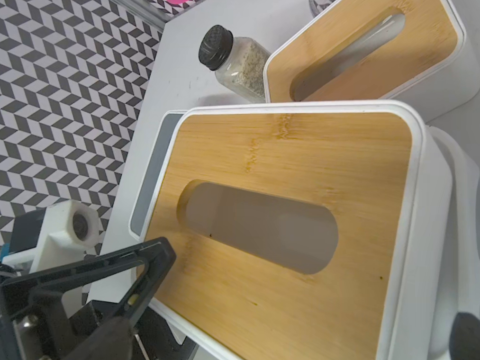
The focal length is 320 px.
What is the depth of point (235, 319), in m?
0.157
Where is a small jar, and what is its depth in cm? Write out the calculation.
Position in the image: (230, 55)
Opposite edges: (225, 85), (252, 39)
Apparent span = √((252 - 225)² + (85 - 39)²) = 53 px
Real span ≈ 5.4 cm
Depth = focal length × real span / apparent span = 320 × 5.4 / 53 = 32.6 cm
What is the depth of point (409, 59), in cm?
23.2
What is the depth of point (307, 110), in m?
0.170
